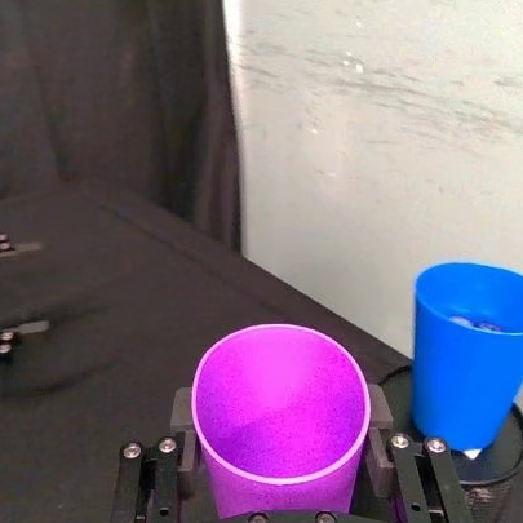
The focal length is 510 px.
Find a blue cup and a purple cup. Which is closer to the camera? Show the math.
Blue cup: pixel (484, 319), depth: about 27.2 cm
Purple cup: pixel (282, 393), depth: about 17.2 cm
Depths: 17.2 < 27.2
Closer: purple cup
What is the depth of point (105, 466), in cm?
36.5
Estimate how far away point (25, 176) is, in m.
0.81
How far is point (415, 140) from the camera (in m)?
0.69
